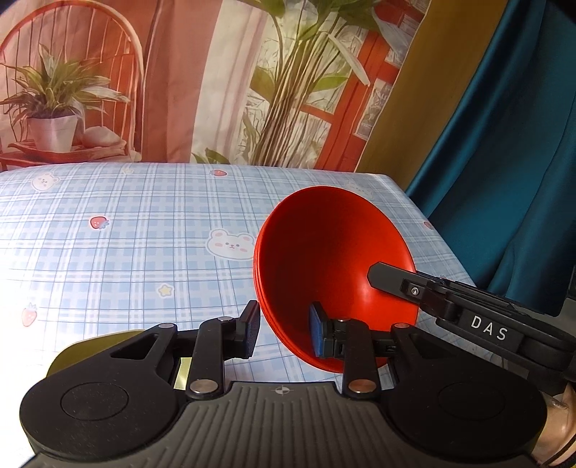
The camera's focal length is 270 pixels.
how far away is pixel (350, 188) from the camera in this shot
56.1 cm

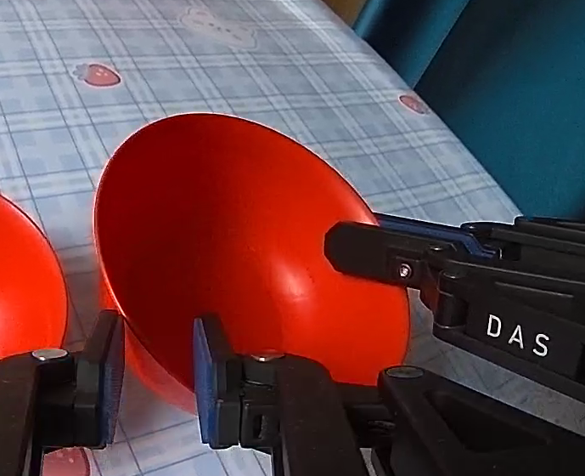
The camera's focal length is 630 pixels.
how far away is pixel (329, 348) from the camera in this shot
23.2 cm

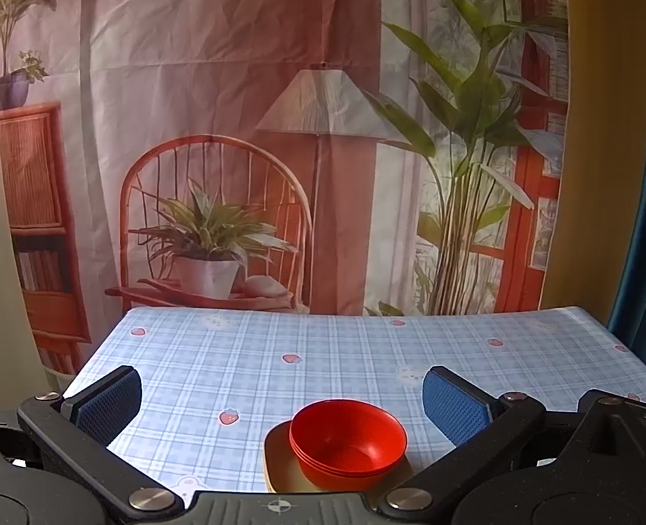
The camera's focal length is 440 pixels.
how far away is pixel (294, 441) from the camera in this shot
40.2 cm

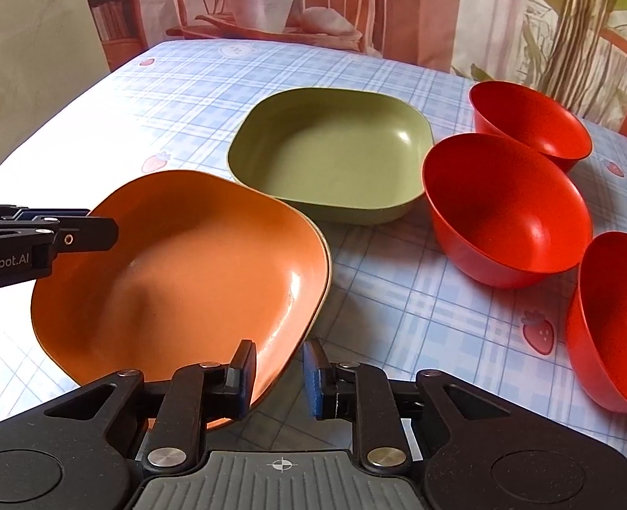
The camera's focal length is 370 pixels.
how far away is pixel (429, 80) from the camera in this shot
40.3 cm

